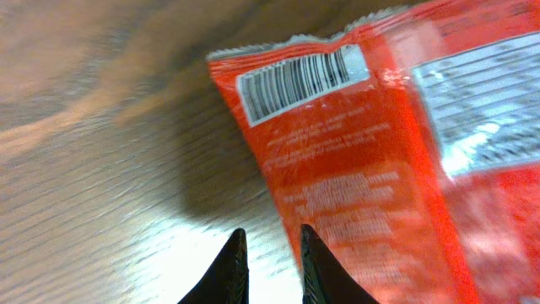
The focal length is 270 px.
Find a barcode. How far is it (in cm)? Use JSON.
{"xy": [278, 87], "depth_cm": 11.6}
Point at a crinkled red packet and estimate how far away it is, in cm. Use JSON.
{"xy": [385, 111], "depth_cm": 11.6}
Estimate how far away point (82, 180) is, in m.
0.114
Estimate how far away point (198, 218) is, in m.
0.121
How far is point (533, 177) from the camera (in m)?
0.115
